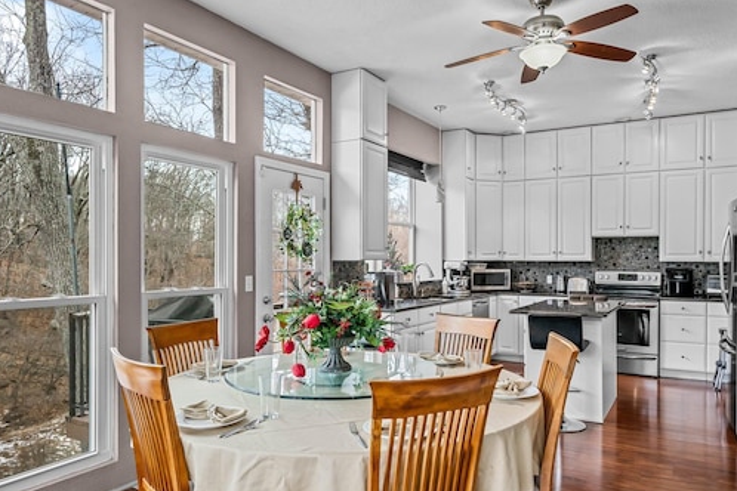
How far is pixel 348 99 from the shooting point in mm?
4796

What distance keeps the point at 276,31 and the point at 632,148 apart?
4337 mm

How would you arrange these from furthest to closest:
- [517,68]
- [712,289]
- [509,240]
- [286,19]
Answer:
[509,240]
[712,289]
[517,68]
[286,19]

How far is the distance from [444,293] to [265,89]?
11.4 feet

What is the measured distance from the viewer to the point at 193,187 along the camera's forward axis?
3.66 meters

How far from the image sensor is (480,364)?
2350mm

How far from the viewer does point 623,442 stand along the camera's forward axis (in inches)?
151

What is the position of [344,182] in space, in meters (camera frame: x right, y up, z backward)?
(-0.21, 0.53, -4.82)

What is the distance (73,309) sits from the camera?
9.79 ft

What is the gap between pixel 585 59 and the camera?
4.42 meters

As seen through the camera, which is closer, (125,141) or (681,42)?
(125,141)

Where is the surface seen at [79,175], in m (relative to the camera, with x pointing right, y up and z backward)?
(-1.51, 0.37, -3.01)

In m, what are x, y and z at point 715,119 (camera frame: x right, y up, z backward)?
(3.66, 1.33, -5.87)

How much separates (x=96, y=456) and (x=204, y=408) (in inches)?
58.3

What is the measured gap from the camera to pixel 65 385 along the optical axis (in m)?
2.99

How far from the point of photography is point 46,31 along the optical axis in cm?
289

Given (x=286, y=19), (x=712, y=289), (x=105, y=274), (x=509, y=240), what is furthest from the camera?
(x=509, y=240)

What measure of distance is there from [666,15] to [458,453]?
3.29m

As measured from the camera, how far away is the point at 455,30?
3.88 m

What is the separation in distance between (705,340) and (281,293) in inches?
170

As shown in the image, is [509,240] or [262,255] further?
[509,240]

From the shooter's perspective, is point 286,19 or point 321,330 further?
point 286,19

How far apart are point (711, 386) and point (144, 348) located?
17.0 feet
